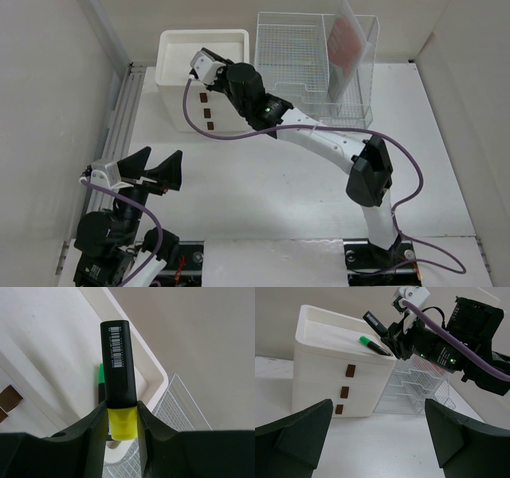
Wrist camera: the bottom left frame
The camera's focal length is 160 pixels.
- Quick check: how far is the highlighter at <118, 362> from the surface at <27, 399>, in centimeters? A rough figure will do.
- 11cm
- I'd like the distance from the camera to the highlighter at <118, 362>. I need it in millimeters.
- 126mm
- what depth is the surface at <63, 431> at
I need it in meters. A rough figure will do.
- 0.08m
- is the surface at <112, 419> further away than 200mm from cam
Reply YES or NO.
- NO
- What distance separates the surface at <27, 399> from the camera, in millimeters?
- 167mm
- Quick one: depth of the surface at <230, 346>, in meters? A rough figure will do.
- 0.37m
